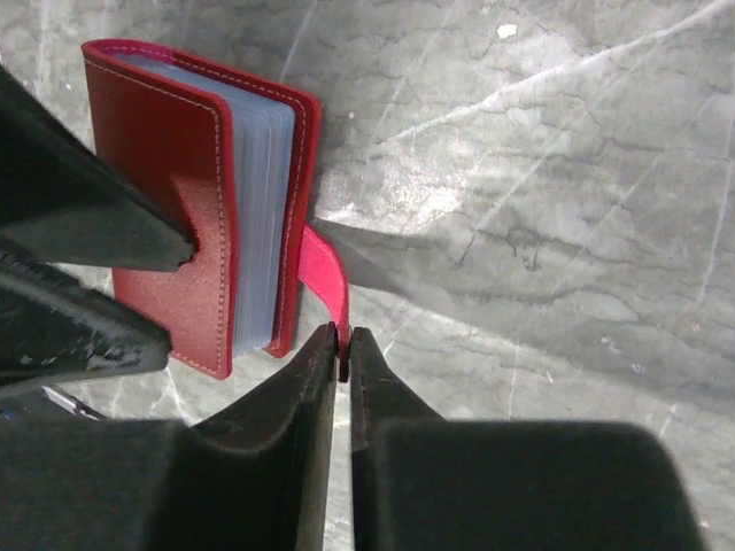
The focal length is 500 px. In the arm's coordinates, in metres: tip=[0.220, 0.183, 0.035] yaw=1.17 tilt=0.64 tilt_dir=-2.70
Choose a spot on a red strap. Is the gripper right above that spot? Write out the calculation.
Red strap: pixel (322, 264)
Going straight down, the gripper lands at: (383, 298)
Offset right in the image ~ -0.020 m
Offset up in the image ~ 0.010 m
Image right, in the arm's axes = (cos(yaw), sin(yaw)) = (cos(1.17), sin(1.17)) = (0.390, 0.921)
Image up, in the arm's axes = (-sin(yaw), cos(yaw)) = (-0.921, 0.390)
Move = offset right * image right + offset up * image up = -0.020 * (0.390, 0.921) + 0.010 * (-0.921, 0.390) = (-0.017, -0.015) m
Goal = tip + move = (0.220, 0.183) + (-0.017, -0.015) = (0.203, 0.168) m
Distance to move = sqrt((-0.017)**2 + (-0.015)**2) = 0.023 m
Lined up (within 0.02 m)? 0.023 >= 0.02, so no
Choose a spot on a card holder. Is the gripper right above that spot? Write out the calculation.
Card holder: pixel (162, 121)
Going straight down, the gripper lands at: (383, 298)
Offset right in the image ~ -0.056 m
Offset up in the image ~ 0.059 m
Image right, in the arm's axes = (cos(yaw), sin(yaw)) = (cos(1.17), sin(1.17)) = (0.390, 0.921)
Image up, in the arm's axes = (-sin(yaw), cos(yaw)) = (-0.921, 0.390)
Move = offset right * image right + offset up * image up = -0.056 * (0.390, 0.921) + 0.059 * (-0.921, 0.390) = (-0.076, -0.029) m
Goal = tip + move = (0.220, 0.183) + (-0.076, -0.029) = (0.144, 0.154) m
Distance to move = sqrt((-0.076)**2 + (-0.029)**2) = 0.081 m
Lined up (within 0.02 m)? 0.081 >= 0.02, so no
